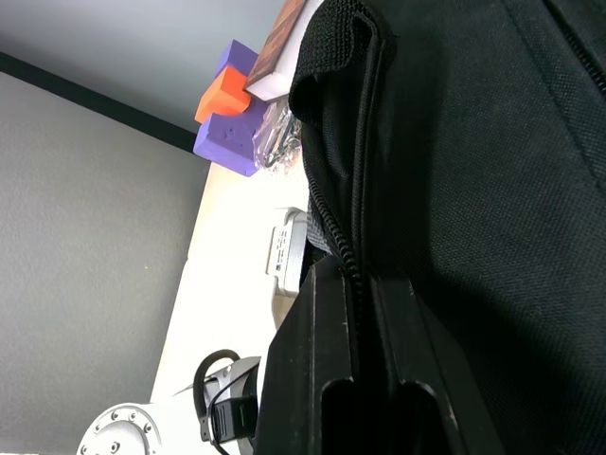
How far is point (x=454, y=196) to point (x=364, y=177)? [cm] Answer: 2.9 cm
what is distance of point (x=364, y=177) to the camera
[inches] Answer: 3.6 in
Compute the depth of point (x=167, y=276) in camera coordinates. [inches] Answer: 29.6 in
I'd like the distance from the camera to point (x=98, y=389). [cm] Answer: 64.6 cm
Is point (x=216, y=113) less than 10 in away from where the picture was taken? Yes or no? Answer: no
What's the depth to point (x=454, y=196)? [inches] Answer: 4.0 in
